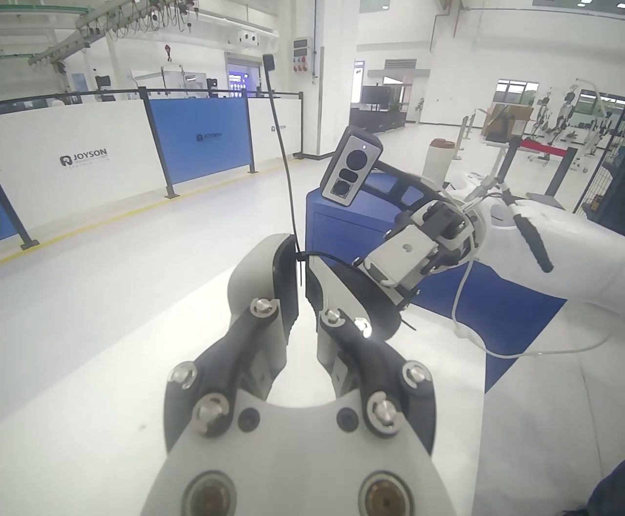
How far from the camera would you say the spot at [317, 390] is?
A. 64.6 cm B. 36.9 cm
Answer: B
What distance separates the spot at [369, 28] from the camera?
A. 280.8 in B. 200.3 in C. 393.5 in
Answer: B
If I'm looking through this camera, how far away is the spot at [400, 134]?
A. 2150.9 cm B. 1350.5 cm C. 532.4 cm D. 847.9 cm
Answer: C
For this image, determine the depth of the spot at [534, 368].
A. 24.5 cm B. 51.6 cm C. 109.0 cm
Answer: C
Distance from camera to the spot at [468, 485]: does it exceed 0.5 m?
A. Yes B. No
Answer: B
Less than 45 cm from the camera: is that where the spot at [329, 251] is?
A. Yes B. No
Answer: B
